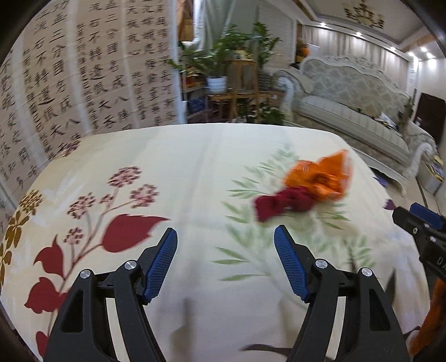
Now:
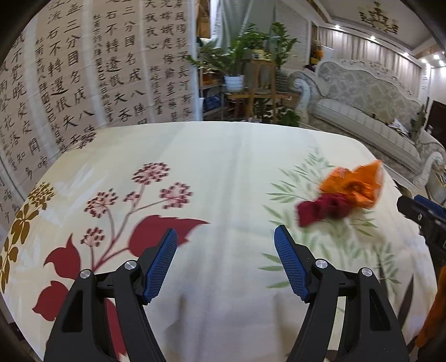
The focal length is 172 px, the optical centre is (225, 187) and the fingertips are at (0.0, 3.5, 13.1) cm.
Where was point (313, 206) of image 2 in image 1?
[271, 201]
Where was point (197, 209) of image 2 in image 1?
[161, 207]
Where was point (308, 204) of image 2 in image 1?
[265, 199]
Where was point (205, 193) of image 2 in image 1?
[169, 193]
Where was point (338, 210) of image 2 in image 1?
[298, 203]
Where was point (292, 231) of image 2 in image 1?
[251, 226]
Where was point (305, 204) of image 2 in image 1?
[263, 198]
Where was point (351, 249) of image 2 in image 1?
[316, 243]
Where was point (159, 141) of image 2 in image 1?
[134, 146]
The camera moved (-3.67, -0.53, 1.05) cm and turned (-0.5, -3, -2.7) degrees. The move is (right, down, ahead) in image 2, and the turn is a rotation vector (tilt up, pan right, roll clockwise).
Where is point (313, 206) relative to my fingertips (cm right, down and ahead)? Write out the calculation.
Match in image 1: (271, 201)
Lens distortion: too large to triangulate
Estimated depth ≈ 16.4 cm
Right of the camera ≈ 9.4 cm
Down from the camera ≈ 2.1 cm
From the fingertips = (right, down, depth) − fingertips = (9.4, 2.1, 16.4) − (0.0, 3.5, 13.1) = (9.4, -1.4, 3.3) cm
If I closed now, would that point be between the fingertips? no
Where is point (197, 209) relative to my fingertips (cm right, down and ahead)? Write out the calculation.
Match in image 1: (161, 207)
Lens distortion: too large to triangulate
Estimated depth ≈ 18.8 cm
Right of the camera = (x − centre x) × depth / focal length = (197 − 225) × 18.8 / 172 = -3.1 cm
Down from the camera = (y − centre y) × depth / focal length = (209 − 187) × 18.8 / 172 = 2.4 cm
From the fingertips = (right, down, depth) − fingertips = (-3.1, 2.4, 18.8) − (0.0, 3.5, 13.1) = (-3.1, -1.1, 5.7) cm
If I closed now, would that point be between the fingertips? no
